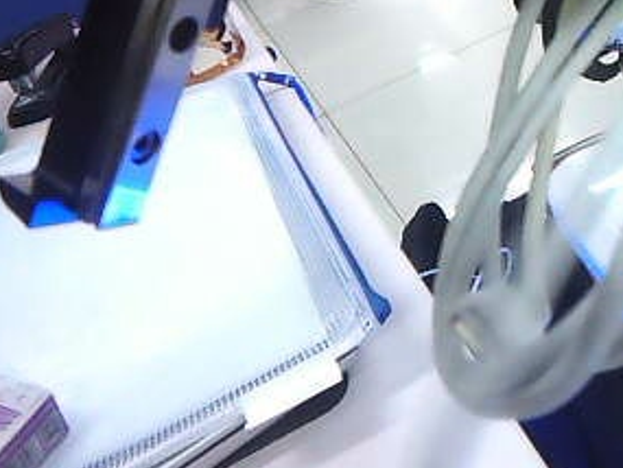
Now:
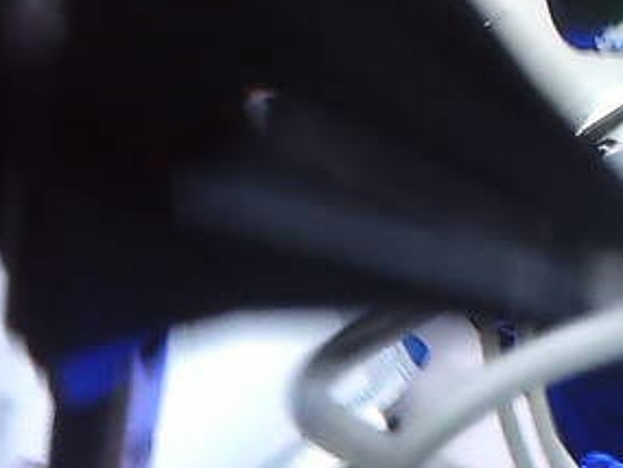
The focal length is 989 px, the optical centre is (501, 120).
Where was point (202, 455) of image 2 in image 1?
[145, 387]
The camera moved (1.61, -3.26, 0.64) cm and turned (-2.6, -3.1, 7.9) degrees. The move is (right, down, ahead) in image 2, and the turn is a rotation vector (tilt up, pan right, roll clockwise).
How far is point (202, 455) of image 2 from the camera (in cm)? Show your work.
In image 1: (145, 387)
Lens distortion: small
Without the rotation = (145, 387) rotated by (2.6, 3.1, -7.9) degrees = (244, 377)
Shift in y = 377 − 455 = -78 px
Pixels from centre = 377 − 120 = 257 px
Depth = (focal length × move down − pixels from centre × move ahead) ÷ shift = (989 × (-3.26) − 257 × 0.64) ÷ (-78) = (-3224.14 − 164.48) ÷ (-78) = -3388.62 ÷ (-78) = 43.4 cm
